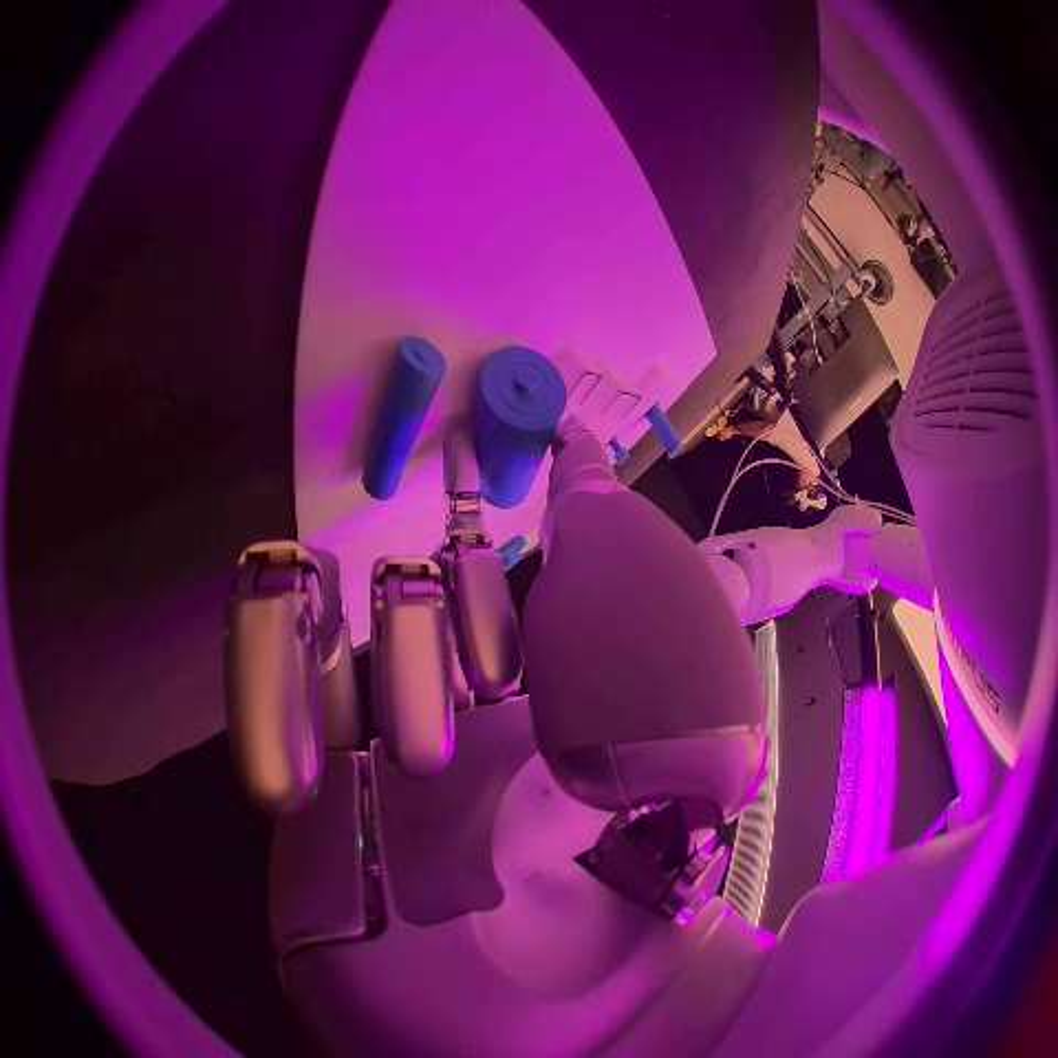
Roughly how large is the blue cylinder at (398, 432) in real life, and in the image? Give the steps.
Real span: about 4.9 cm
Endpoints: (378, 499), (426, 343)
Span in pixels = sqrt((426 - 378)^2 + (499 - 343)^2) = 163 px
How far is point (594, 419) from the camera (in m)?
0.17
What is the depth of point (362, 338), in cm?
6.8
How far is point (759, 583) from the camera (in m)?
0.32
